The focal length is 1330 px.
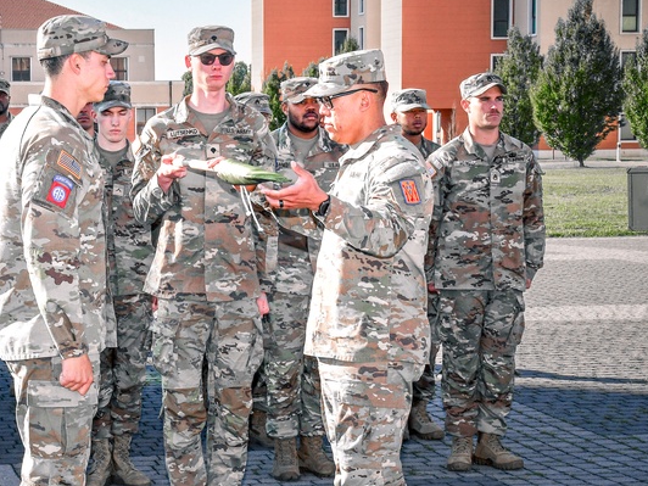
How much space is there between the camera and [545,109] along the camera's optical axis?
4997 centimetres

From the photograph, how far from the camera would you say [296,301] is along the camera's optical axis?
8107 mm

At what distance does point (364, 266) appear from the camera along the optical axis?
534 centimetres

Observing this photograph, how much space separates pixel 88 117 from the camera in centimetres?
866

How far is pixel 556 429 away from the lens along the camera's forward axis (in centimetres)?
933

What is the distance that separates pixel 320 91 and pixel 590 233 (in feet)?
66.1

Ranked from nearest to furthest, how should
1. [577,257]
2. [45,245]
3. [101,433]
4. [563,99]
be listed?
[45,245], [101,433], [577,257], [563,99]

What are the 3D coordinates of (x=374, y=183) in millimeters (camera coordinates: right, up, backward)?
(196, 233, -5223)

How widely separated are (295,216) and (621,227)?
19260mm

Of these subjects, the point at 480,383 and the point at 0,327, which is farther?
the point at 480,383

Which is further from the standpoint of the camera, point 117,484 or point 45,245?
point 117,484

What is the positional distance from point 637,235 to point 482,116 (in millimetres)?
17735

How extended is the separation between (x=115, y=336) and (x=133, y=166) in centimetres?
103

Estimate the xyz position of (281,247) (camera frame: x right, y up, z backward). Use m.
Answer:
(-0.26, -0.03, -8.22)

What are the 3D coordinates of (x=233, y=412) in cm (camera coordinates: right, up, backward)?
(-44, -82, -643)

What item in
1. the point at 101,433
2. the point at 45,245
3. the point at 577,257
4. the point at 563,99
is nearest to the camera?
the point at 45,245

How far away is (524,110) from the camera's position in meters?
52.7

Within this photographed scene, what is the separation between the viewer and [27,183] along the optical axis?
15.6 feet

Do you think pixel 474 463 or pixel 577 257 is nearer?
pixel 474 463

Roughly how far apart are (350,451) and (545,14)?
211 feet

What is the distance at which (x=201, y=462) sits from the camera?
6.43 meters

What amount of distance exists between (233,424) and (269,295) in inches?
68.1

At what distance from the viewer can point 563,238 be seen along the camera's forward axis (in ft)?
79.9
